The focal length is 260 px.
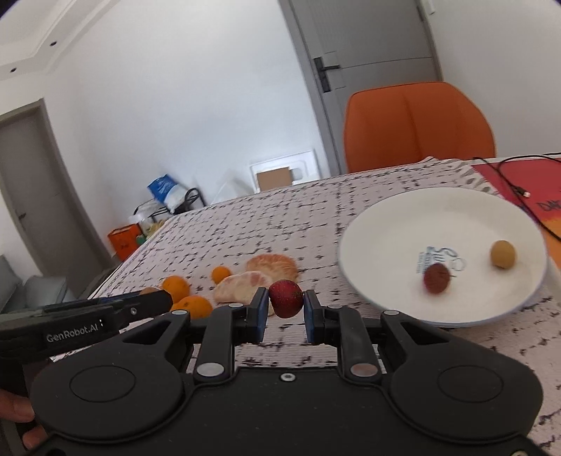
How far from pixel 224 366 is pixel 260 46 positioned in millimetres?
1786

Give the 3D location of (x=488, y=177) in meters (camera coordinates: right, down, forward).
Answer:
(0.327, -0.088, 0.329)

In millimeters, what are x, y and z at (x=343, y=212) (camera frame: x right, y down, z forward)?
(79, -28, 372)

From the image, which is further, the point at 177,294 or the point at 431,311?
the point at 177,294

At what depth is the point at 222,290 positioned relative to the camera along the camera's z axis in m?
0.281

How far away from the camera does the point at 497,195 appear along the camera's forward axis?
0.871ft

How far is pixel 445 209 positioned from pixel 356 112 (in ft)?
1.638

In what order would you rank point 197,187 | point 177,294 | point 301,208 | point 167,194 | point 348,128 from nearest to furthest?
point 177,294 < point 301,208 < point 348,128 < point 167,194 < point 197,187

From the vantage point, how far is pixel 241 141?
67.97 inches

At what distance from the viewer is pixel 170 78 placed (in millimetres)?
1535

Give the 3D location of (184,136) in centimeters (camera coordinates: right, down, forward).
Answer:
(-77.2, -70.9, 176.4)

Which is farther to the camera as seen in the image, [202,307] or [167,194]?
[167,194]

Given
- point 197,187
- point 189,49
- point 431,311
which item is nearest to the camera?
point 431,311

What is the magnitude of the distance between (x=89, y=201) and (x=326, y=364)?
2.898 metres

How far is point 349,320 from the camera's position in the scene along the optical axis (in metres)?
0.087

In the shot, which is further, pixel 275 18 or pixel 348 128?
pixel 275 18

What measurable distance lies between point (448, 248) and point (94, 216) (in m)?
2.964

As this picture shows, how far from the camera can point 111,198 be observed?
7.091 ft

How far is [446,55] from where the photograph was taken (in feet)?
3.423

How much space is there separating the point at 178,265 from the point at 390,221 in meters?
0.306

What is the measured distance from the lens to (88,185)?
2107 millimetres

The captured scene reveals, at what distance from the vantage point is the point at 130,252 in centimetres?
226.4

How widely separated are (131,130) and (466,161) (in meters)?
2.257
